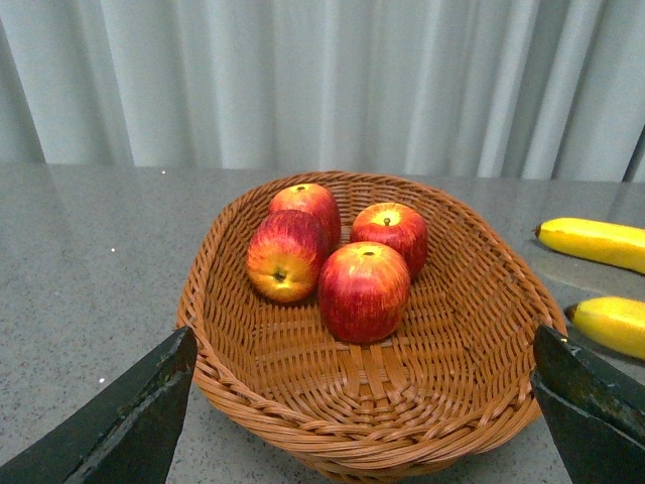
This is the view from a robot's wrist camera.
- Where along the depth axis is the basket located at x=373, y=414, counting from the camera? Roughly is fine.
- I'd estimate 24 cm.
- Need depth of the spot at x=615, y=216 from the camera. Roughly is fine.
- It's roughly 54 cm from the lens.
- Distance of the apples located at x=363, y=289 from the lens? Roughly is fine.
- Around 27 cm.
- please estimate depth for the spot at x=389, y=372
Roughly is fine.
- I'd estimate 27 cm.
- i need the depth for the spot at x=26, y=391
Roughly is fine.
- It's roughly 27 cm from the lens.
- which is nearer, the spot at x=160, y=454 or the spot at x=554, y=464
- The spot at x=160, y=454, I think.
